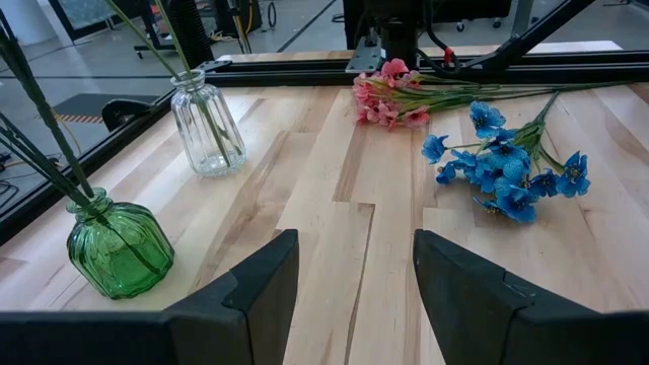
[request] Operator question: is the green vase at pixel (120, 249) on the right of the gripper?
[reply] Nope.
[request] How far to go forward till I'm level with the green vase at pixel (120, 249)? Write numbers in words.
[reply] Eleven centimetres.
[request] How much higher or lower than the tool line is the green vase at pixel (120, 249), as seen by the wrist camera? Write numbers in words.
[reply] Down by seven centimetres.
